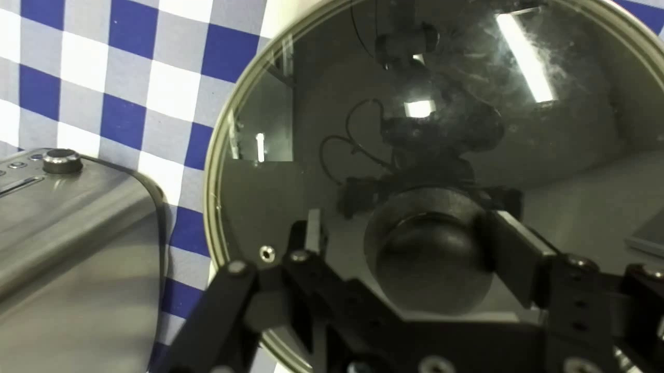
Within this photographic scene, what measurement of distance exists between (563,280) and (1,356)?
28.7 centimetres

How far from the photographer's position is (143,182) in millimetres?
335

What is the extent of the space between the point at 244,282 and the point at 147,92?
279 millimetres

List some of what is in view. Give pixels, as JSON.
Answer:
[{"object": "lid", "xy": [311, 155]}]

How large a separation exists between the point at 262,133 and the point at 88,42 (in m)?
0.230

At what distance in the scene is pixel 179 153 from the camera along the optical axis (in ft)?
1.100

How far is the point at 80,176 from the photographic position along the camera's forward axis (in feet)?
1.010

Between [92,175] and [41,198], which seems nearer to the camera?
[41,198]

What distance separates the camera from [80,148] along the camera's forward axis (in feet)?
1.166

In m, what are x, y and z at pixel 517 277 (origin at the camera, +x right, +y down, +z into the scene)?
(0.066, 0.032, 0.137)

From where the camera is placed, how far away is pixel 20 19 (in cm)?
33.1

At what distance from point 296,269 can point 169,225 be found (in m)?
0.282

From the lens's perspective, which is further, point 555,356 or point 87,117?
point 87,117

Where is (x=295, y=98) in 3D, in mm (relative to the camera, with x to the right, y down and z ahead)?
(-20, -46, 196)

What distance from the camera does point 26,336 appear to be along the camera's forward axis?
0.232 m

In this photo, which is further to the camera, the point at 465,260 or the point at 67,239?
the point at 67,239

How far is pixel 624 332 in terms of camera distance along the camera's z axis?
11.6cm

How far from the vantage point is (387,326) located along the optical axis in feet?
0.283
